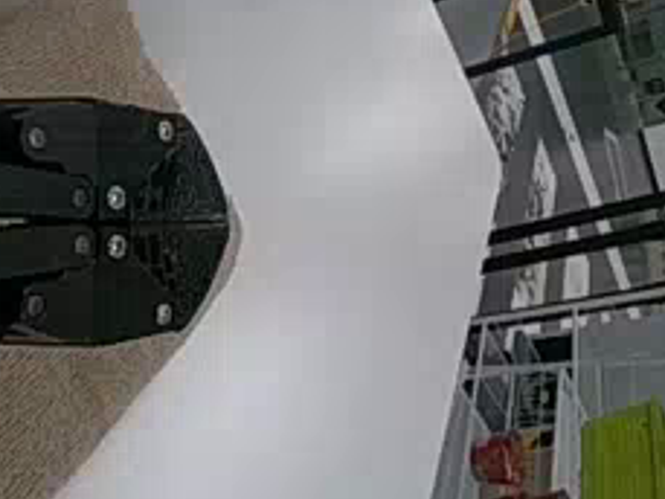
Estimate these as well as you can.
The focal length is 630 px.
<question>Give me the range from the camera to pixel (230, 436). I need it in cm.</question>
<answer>34.1</answer>
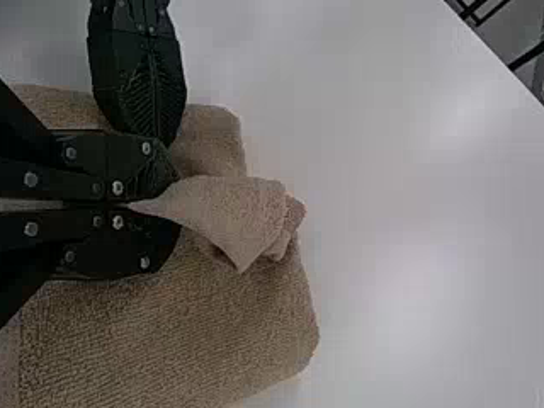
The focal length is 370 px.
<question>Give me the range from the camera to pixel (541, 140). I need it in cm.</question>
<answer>55.2</answer>
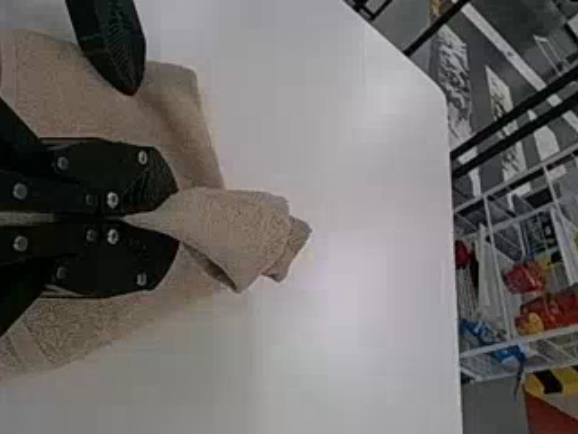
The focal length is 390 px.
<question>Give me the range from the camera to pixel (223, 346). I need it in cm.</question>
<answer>30.6</answer>
